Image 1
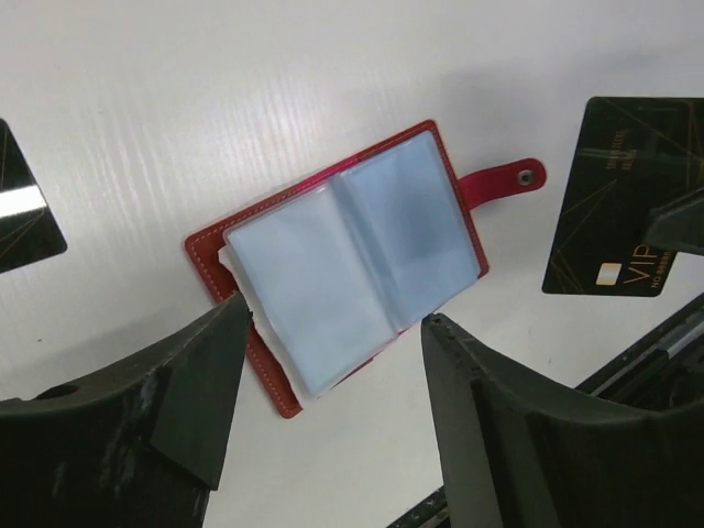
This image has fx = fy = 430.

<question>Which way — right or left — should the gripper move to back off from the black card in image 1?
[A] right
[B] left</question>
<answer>B</answer>
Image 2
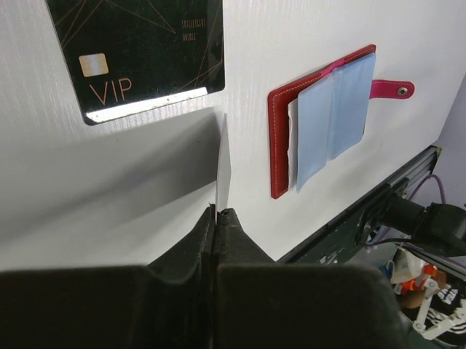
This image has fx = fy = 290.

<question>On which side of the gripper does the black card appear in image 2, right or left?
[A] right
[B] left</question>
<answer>B</answer>
